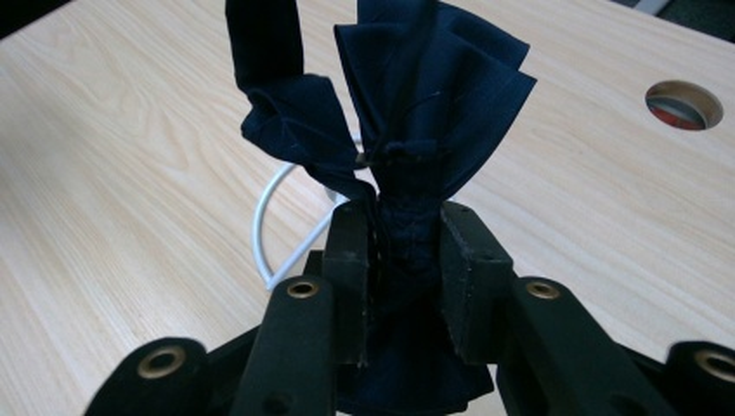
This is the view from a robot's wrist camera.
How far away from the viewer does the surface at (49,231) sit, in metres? 0.27 m
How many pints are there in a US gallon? Eight pints
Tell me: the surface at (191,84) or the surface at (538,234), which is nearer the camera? The surface at (538,234)
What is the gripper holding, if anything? A dark blue piece of fabric
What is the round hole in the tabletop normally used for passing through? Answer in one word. Cables
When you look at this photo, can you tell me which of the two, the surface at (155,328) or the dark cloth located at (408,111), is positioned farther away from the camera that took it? The surface at (155,328)
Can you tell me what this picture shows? A black two-jaw gripper pinches a bunched piece of dark blue fabric above a light wood-grain table, with a white cord-like loop behind it.
